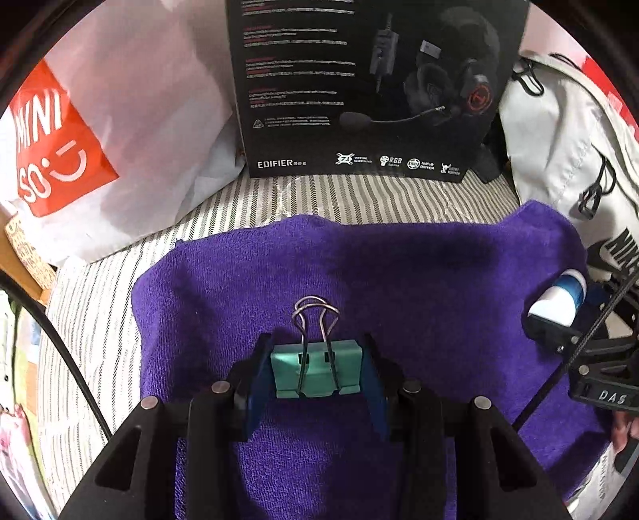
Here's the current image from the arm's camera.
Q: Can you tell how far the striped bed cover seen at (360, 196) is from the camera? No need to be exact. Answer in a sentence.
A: In this image, the depth of the striped bed cover seen at (360, 196) is roughly 8 inches.
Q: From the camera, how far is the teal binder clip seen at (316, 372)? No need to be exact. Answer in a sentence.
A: The teal binder clip seen at (316, 372) sits 4 inches from the camera.
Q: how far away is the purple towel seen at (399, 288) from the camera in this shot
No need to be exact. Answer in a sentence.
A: The distance between the lens and the purple towel seen at (399, 288) is 5 inches.
